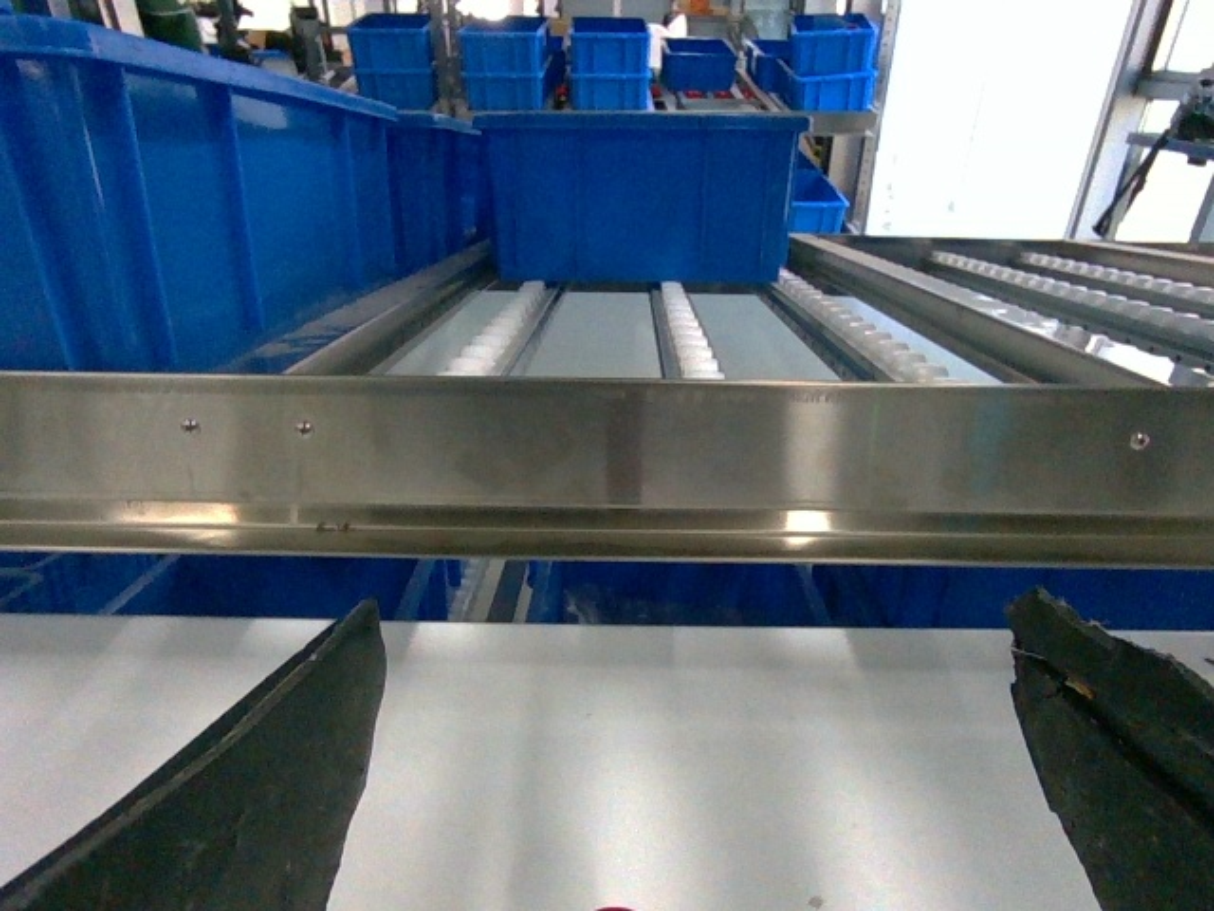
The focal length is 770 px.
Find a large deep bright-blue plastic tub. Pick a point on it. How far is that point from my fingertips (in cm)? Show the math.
Where the fingertips would meet: pixel (691, 646), depth ≈ 10.0 cm
Large deep bright-blue plastic tub: pixel (604, 198), depth ≈ 81.0 cm
Forward = object depth − fingertip depth = 81.0 − 10.0 = 71.0 cm
Right of the fingertips ≈ -3.0 cm
Down from the fingertips ≈ -31.3 cm
Straight-line distance = √(forward² + right² + down²) = √(71.0² + (-3.0)² + (-31.3)²) = 77.7 cm
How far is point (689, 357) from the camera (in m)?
0.52
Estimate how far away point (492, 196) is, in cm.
81.4
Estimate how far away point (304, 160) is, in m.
0.55
